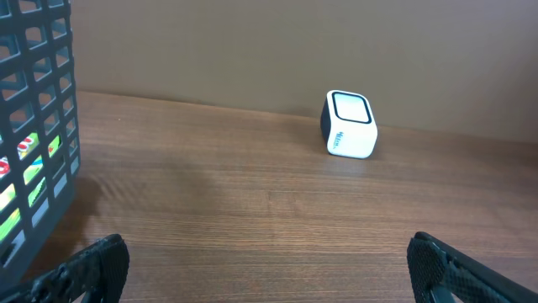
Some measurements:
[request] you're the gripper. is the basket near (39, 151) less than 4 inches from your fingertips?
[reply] no
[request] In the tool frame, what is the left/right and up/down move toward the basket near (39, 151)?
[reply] left by 7.6 inches, then down by 1.1 inches
